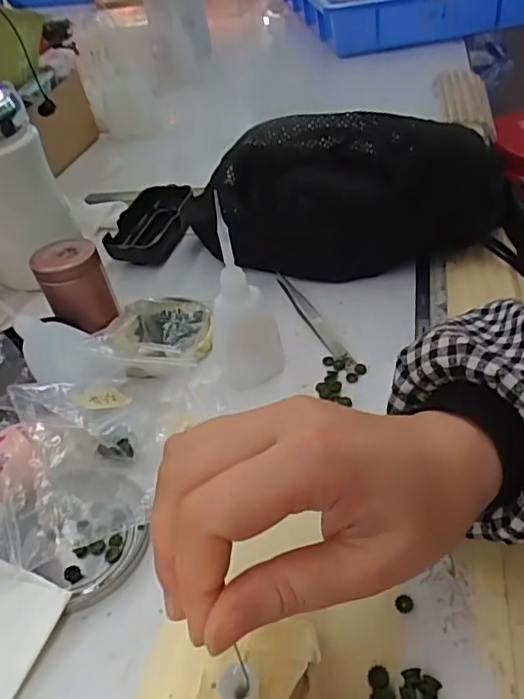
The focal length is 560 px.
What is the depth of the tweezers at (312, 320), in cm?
42.4
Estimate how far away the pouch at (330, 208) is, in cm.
45.8
